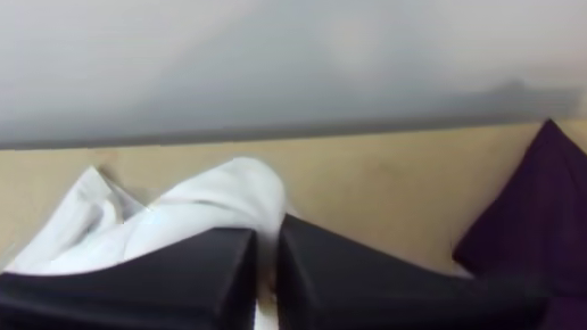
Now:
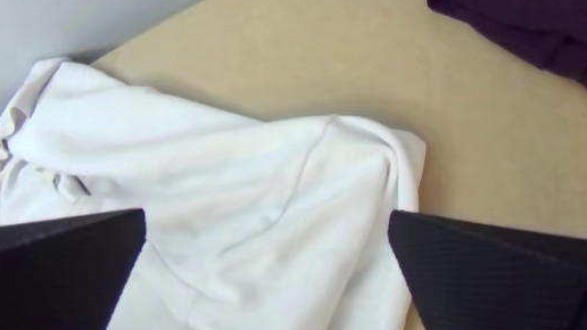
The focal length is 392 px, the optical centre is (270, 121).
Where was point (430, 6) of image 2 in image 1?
[453, 258]
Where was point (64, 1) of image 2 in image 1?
[69, 76]
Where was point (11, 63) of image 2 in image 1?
out of view
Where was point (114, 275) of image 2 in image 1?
on the gripper
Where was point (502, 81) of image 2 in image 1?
out of view
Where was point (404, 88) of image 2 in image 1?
hidden
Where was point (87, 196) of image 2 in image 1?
hidden
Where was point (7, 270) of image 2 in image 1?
on the gripper
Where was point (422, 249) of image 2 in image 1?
on the gripper
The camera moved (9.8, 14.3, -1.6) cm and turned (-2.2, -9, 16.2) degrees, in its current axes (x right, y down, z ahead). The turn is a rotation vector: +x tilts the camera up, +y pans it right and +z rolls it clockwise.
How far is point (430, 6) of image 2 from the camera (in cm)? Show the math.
In image 1: (453, 258)
Lens distortion: too large to triangulate
Estimated depth ≈ 28.9 cm
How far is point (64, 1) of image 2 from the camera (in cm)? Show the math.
In image 1: (69, 76)
Lens distortion: too large to triangulate
Estimated depth ≈ 43.4 cm
